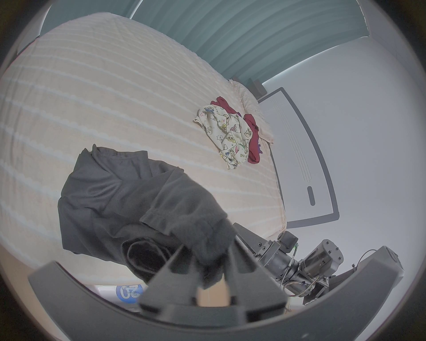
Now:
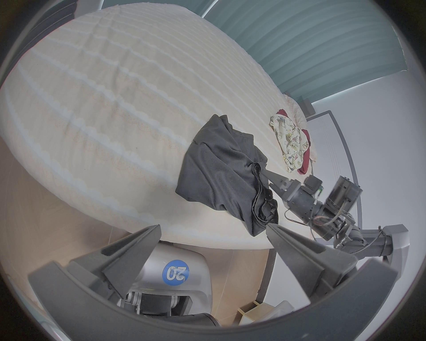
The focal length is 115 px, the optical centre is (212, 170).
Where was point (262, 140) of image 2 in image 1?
[177, 146]
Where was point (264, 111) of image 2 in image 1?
[186, 107]
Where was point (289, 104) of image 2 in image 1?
[234, 89]
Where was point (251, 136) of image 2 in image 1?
[145, 152]
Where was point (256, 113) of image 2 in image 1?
[169, 113]
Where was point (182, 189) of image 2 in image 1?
[66, 245]
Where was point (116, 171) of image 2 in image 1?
out of view
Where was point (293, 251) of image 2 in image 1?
on the gripper
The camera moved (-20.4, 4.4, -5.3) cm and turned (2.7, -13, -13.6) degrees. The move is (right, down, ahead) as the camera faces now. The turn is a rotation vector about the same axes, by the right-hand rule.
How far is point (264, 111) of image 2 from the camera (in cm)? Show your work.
Match in image 1: (186, 107)
Lens distortion: too large to triangulate
Depth ≈ 50.7 cm
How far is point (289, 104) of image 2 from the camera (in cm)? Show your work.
Match in image 1: (234, 89)
Lens distortion: too large to triangulate
Depth ≈ 101.3 cm
